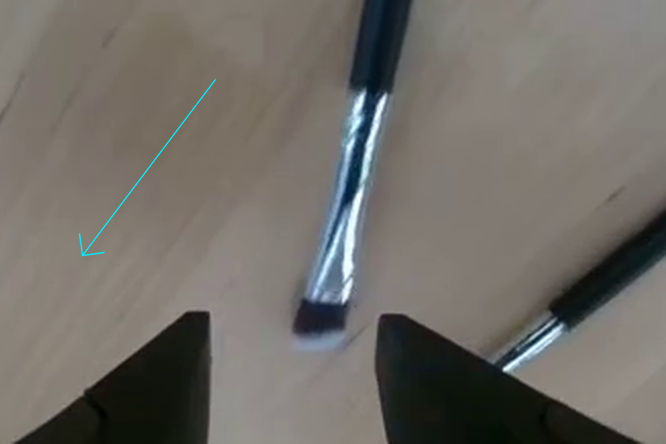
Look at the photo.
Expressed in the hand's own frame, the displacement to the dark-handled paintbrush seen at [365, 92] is one centimetre right, four centimetres up and two centimetres forward.
